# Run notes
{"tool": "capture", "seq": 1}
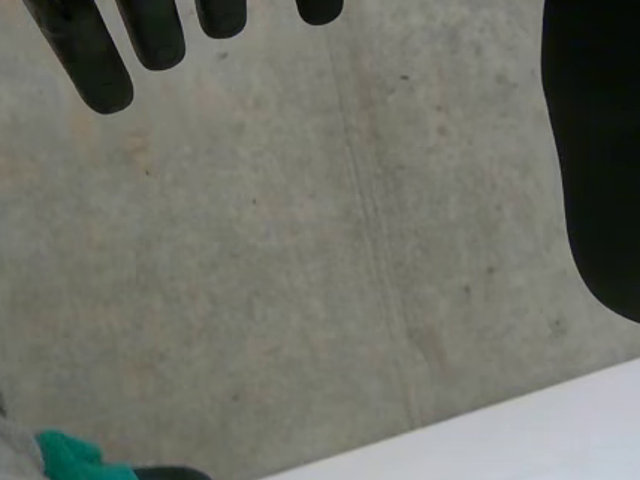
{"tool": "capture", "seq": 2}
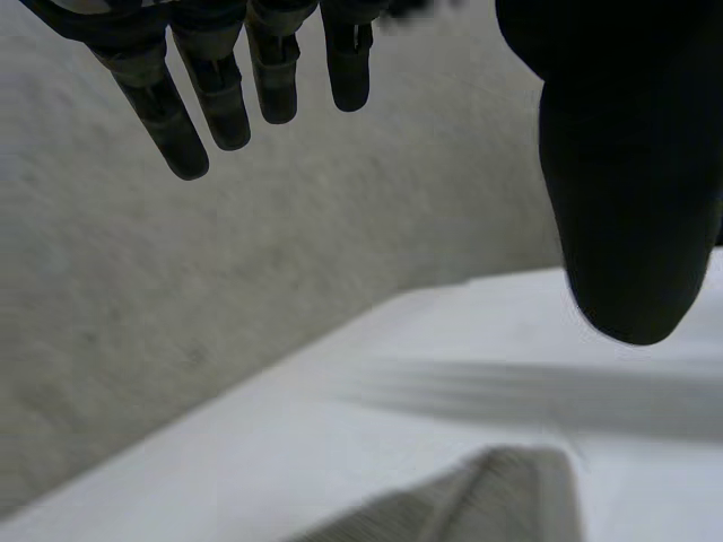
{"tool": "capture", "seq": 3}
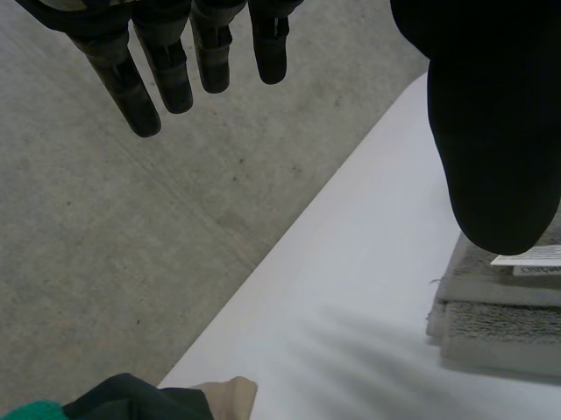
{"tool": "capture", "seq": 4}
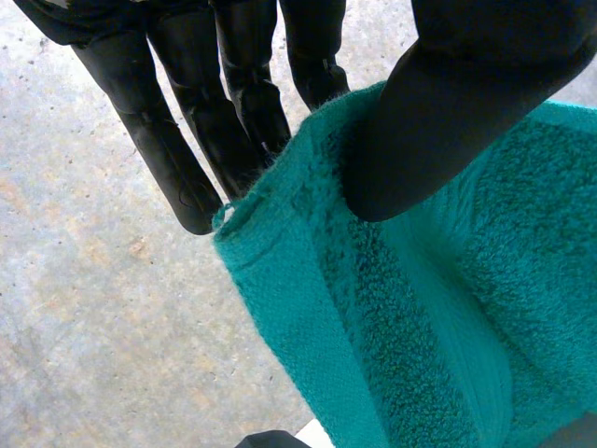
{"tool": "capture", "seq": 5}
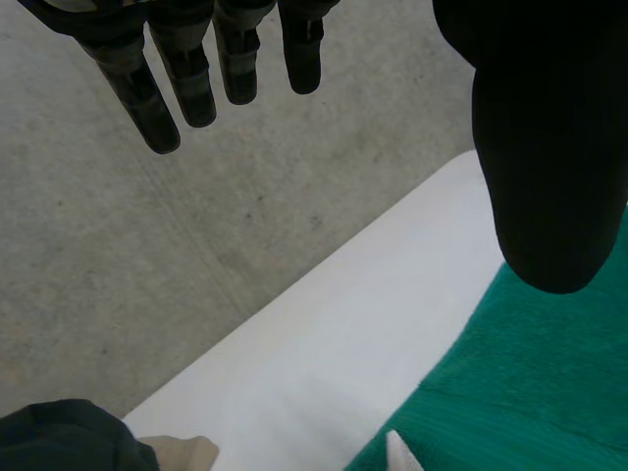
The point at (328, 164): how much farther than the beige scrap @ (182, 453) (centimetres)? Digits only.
40.2
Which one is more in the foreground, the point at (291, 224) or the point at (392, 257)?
point at (392, 257)
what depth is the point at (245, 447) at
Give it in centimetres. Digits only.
35.6
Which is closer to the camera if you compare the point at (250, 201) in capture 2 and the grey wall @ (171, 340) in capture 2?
grey wall @ (171, 340) in capture 2
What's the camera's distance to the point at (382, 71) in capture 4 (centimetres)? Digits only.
73.5
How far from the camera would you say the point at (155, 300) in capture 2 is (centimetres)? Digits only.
60.6
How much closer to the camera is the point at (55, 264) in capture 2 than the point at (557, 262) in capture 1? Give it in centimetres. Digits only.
22.7
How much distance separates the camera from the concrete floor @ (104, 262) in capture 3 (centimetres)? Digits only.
57.1
